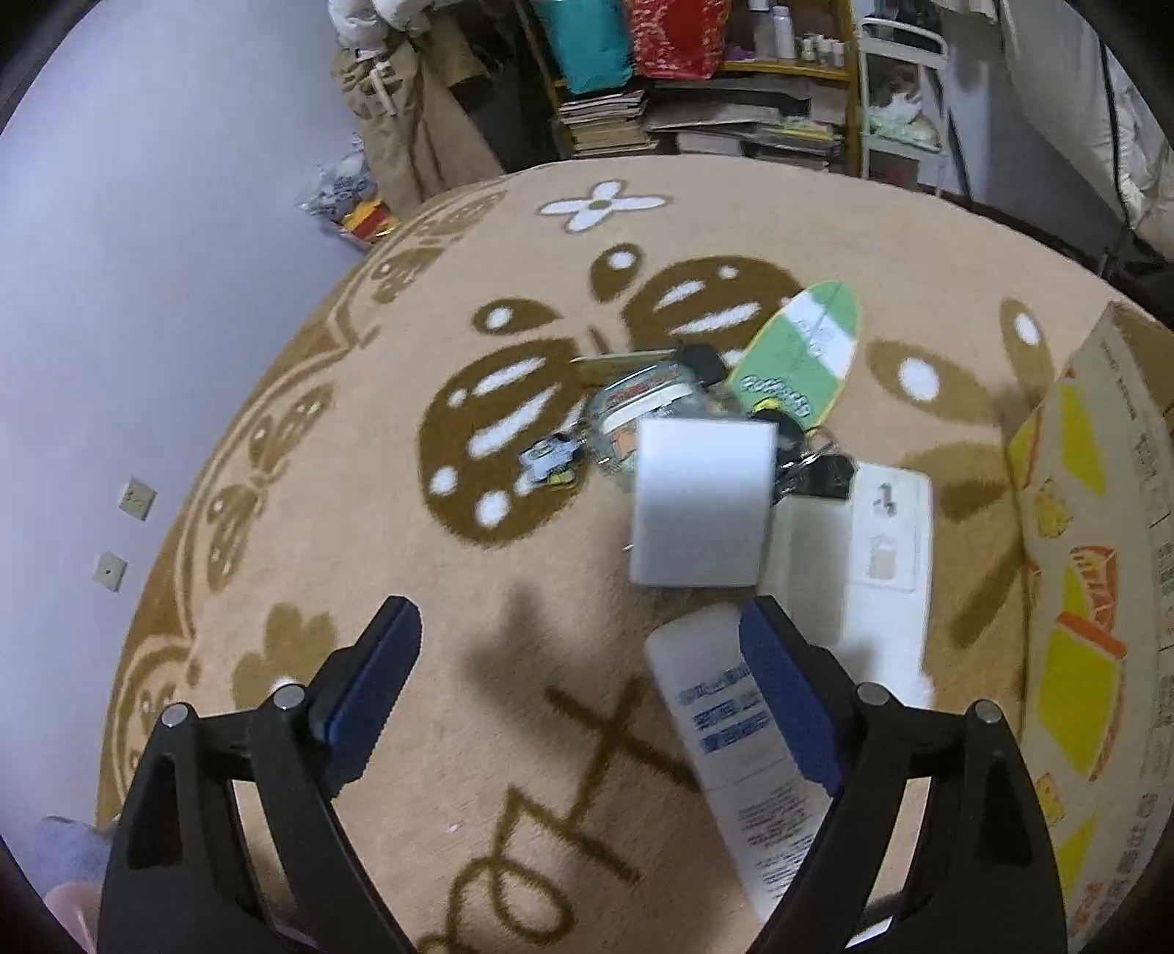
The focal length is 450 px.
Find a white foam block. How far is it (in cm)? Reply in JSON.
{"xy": [703, 475], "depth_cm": 15.8}
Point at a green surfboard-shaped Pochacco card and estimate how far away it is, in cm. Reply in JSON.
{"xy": [797, 362], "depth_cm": 20.7}
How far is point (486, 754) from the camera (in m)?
0.17
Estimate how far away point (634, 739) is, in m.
0.16
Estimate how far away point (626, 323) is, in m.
0.26
